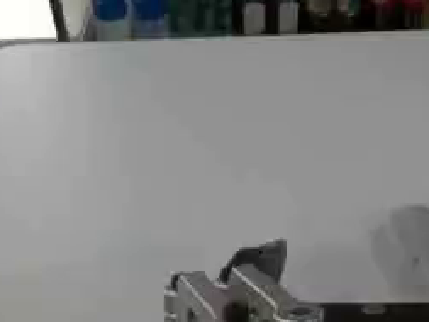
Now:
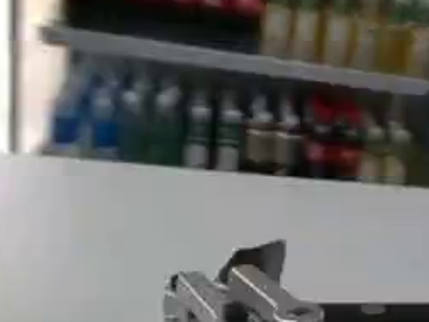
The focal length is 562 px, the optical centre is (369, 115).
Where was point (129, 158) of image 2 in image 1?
[181, 30]
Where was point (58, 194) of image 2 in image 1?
[233, 83]
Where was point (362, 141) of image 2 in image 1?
out of view
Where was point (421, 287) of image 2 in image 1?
out of view
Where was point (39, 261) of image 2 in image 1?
[271, 172]
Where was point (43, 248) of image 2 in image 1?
[262, 154]
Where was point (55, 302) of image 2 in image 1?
[324, 222]
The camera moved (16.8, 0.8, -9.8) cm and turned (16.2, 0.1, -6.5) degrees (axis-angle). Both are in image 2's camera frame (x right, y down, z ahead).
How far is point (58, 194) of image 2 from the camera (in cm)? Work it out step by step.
In image 1: (233, 83)
Lens distortion: small
Without the rotation = (233, 83) rotated by (-16.2, -0.1, 6.5) degrees = (225, 228)
Shift in x = 225 - 58 = 167 px
Pixels from centre = 225 - 369 = -144 px
Depth = (focal length × move right - pixels from centre × move ahead) / shift = (562 × 16.8 - (-144) × (-9.8)) / 167 = (9441.6 - 1411.2) / 167 = 8030.4 / 167 = 48.1 cm
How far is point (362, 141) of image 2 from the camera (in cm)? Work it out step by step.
In image 1: out of view, so can't triangulate
Estimated depth ≈ 142.3 cm
